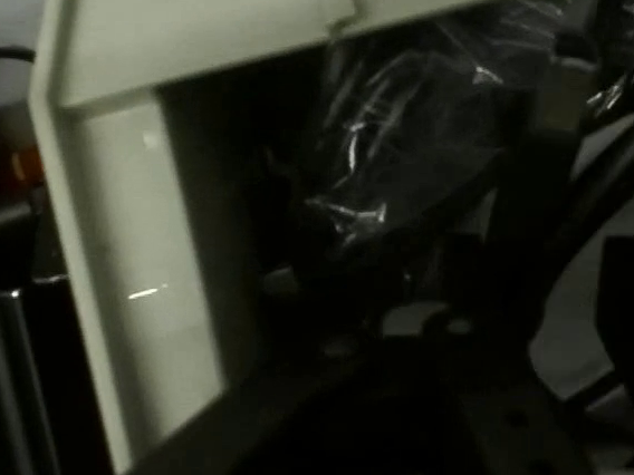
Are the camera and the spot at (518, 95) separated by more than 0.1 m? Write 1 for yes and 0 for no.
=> 1
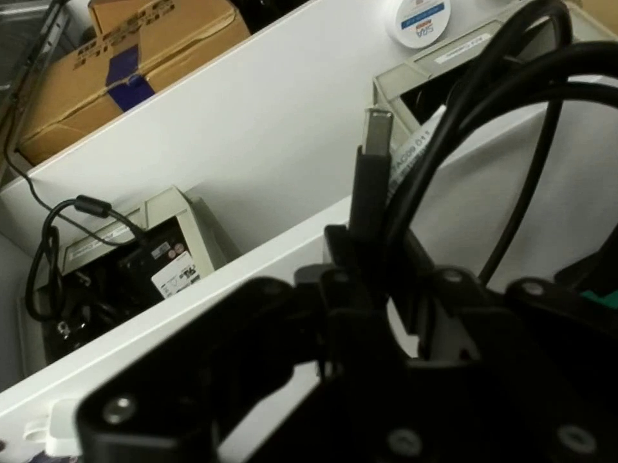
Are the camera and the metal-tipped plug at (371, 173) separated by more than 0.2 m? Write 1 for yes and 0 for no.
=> 0
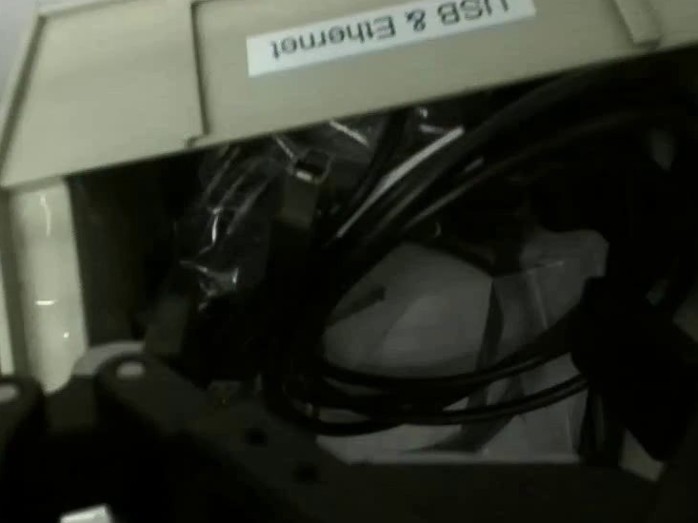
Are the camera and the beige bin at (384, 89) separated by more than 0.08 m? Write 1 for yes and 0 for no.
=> 1
